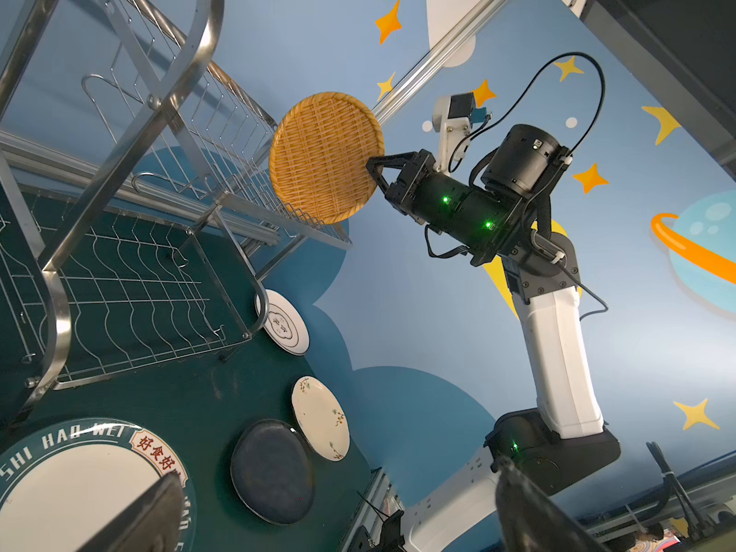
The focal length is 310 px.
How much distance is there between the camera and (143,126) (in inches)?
8.27

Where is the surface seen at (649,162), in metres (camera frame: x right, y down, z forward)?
(0.584, -0.217, 0.737)

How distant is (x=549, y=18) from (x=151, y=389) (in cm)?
108.0

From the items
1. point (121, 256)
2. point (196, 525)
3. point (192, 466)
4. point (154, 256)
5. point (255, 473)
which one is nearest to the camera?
point (196, 525)

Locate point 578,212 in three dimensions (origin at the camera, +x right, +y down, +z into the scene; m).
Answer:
(0.465, -0.127, 0.756)

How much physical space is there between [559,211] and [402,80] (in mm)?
480

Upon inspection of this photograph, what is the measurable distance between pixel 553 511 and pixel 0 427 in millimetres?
452

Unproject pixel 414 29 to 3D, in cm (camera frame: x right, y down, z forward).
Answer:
(9.4, -49.1, 73.4)

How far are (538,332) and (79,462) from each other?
1.729 ft

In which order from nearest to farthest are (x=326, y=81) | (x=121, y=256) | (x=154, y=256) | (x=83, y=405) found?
(x=83, y=405) < (x=121, y=256) < (x=154, y=256) < (x=326, y=81)

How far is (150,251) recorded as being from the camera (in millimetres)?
556

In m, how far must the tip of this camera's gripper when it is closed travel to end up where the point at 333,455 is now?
0.650

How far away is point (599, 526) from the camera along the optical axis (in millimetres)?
661

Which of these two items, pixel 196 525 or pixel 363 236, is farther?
pixel 363 236

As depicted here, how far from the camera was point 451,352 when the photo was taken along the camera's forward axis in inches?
31.38

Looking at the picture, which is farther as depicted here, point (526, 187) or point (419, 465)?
point (419, 465)

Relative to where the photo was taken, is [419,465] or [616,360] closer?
[616,360]

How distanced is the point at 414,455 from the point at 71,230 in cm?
82.8

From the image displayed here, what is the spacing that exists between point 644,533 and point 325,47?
1.093 meters

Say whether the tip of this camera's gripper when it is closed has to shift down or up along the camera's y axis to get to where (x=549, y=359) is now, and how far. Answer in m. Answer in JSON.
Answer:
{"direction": "down", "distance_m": 0.035}

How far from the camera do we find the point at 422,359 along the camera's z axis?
2.672 ft

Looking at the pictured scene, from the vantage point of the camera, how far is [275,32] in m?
0.526

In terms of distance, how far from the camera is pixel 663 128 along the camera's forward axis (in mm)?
738

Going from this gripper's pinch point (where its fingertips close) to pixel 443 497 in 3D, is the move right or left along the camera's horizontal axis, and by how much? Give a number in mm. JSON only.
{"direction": "right", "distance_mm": 123}

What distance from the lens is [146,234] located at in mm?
571

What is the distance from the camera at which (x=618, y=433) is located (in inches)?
27.45

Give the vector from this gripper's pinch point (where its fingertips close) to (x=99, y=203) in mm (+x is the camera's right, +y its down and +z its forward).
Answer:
(-196, -112, 136)
